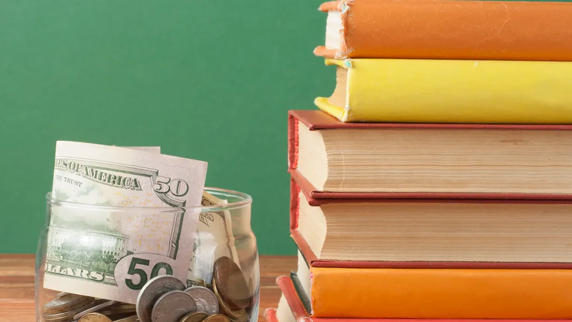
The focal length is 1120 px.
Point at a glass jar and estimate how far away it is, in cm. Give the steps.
Location: (147, 284)
Edge pixels: (36, 289), (259, 278)
Size in the image = √((259 − 36)² + (289 − 278)²) = 223 px
Real size ≈ 10.0 cm
Distance = focal length × real size ÷ size in the image = 1120 × 10.0 ÷ 223 = 50.2 cm
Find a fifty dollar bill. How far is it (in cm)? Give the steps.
Location: (120, 233)
Edge pixels: (46, 287), (191, 159)
Size in the image = √((191 − 46)² + (287 − 159)²) = 193 px
Real size ≈ 8.8 cm
Distance = focal length × real size ÷ size in the image = 1120 × 8.8 ÷ 193 = 51.1 cm
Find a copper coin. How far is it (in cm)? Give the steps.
Location: (231, 283)
Edge pixels: (219, 258), (243, 307)
Size in the image = √((243 − 219)² + (307 − 258)²) = 55 px
Real size ≈ 2.6 cm
Distance = focal length × real size ÷ size in the image = 1120 × 2.6 ÷ 55 = 52.9 cm
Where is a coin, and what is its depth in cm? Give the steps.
Location: (154, 294)
Edge pixels: (139, 318), (171, 275)
Size in the image = √((171 − 139)² + (318 − 275)²) = 54 px
Real size ≈ 2.4 cm
Distance = focal length × real size ÷ size in the image = 1120 × 2.4 ÷ 54 = 49.8 cm
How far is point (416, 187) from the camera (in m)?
0.52
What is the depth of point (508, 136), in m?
0.52
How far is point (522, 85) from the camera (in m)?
0.51
